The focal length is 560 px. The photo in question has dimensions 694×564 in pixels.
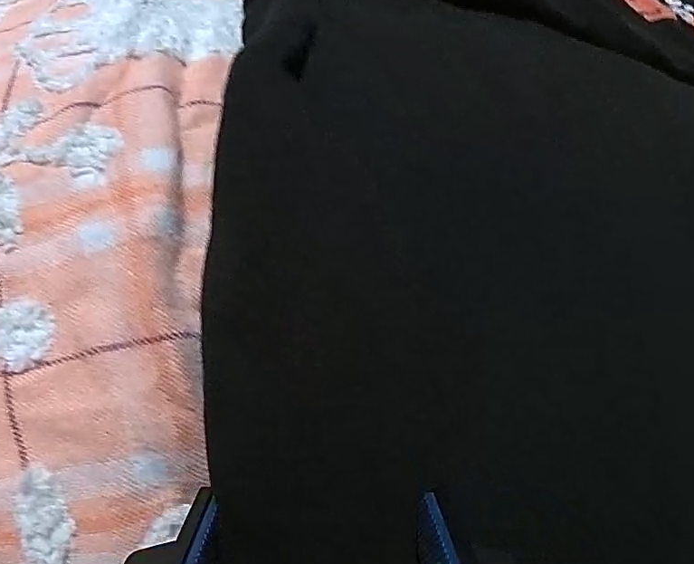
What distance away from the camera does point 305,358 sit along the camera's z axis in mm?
109

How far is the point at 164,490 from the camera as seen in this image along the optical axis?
4.08 inches

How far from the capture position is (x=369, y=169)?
0.443ft

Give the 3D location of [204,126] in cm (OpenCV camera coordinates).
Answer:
(-3.9, -4.5, 15.0)

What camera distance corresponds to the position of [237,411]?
0.339ft

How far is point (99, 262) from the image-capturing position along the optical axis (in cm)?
12.1

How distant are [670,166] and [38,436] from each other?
0.21 m

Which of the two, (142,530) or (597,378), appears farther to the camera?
(597,378)

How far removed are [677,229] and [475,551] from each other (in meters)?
0.13

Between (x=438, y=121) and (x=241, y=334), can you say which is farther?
(x=438, y=121)

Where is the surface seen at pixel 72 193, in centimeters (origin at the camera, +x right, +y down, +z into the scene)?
(-6.8, -2.5, 12.8)

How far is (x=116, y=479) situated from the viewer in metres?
0.10

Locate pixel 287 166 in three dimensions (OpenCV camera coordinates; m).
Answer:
(-0.013, -0.027, 0.126)

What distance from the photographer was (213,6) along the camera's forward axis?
197 millimetres

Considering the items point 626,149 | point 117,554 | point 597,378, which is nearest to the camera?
point 117,554

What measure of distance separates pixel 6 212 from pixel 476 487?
0.13m

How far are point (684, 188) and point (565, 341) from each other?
9.7cm

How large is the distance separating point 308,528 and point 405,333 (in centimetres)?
4.5

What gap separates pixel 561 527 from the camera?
106 mm

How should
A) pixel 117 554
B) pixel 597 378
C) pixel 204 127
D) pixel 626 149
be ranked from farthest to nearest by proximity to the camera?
pixel 626 149, pixel 204 127, pixel 597 378, pixel 117 554

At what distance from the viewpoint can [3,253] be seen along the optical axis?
119 millimetres

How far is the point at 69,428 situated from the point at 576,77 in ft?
0.67

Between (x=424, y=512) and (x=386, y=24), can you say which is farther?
(x=386, y=24)
